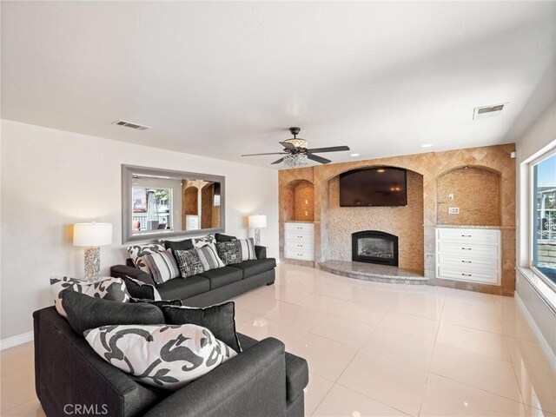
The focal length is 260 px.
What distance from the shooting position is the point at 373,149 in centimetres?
454

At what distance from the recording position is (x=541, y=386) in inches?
83.6

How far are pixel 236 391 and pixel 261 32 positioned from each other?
183cm

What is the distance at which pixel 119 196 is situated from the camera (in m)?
3.75

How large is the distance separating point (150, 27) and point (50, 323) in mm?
1860

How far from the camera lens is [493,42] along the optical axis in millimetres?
1595

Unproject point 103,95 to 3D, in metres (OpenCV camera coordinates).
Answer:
(-1.52, -0.98, 2.27)

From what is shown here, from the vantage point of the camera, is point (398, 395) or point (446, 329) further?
point (446, 329)

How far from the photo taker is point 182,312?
145 centimetres

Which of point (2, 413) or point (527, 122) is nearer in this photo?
point (2, 413)

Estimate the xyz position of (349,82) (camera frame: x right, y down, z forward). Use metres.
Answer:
(0.58, -1.01, 2.08)

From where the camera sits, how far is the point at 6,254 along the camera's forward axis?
2818mm

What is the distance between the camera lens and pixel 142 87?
6.95 ft

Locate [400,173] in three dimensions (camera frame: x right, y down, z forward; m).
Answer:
(2.57, -0.74, 5.41)

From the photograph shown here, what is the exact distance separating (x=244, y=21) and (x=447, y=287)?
5.24 meters

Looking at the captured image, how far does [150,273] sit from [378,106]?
3.40m

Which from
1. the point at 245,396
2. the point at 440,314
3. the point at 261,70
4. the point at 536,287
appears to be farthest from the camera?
the point at 440,314

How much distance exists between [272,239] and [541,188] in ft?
16.4

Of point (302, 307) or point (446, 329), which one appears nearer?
point (446, 329)

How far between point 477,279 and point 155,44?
5514 millimetres

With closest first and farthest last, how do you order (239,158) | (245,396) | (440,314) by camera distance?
(245,396) < (440,314) < (239,158)

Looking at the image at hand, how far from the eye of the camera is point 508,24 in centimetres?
144

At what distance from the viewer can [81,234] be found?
9.82ft
